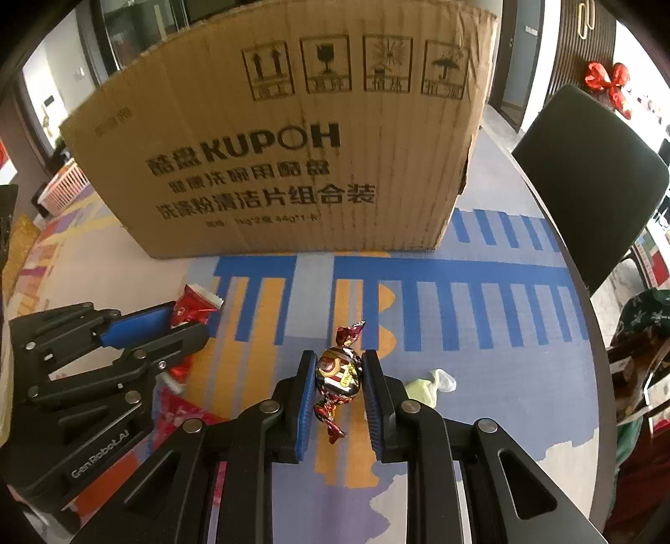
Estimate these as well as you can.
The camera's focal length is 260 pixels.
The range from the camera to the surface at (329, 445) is 113 mm.
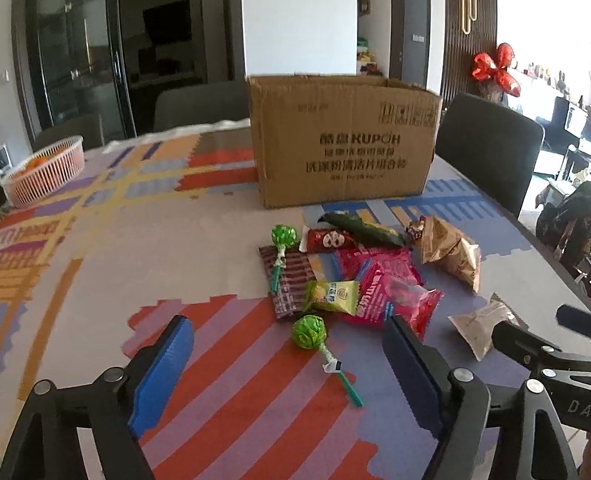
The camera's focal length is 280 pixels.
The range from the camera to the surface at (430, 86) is 2211 mm.
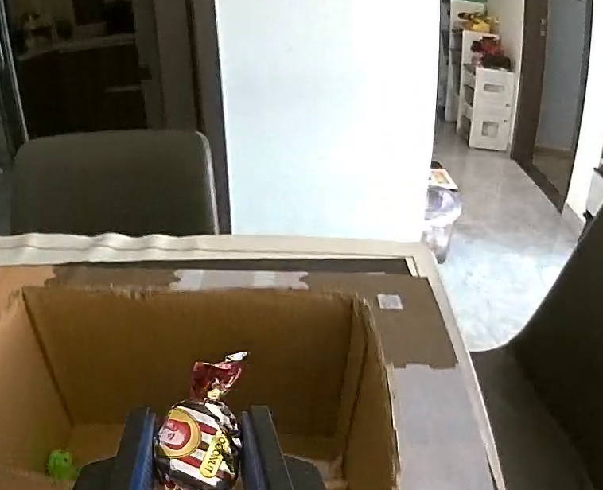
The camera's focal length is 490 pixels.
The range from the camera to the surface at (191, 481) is 98 mm.
